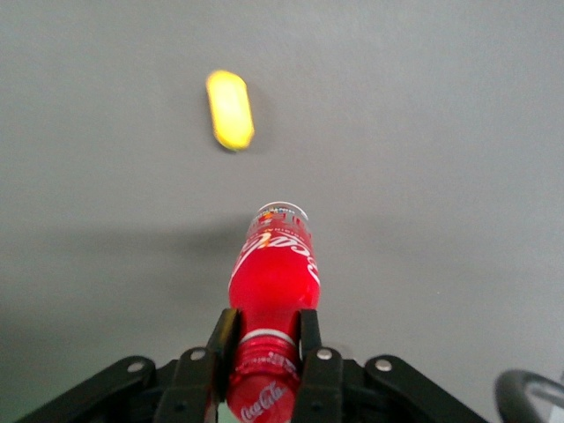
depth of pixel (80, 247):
425 mm.
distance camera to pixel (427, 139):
436 mm.
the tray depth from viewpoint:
Can't see any tray.
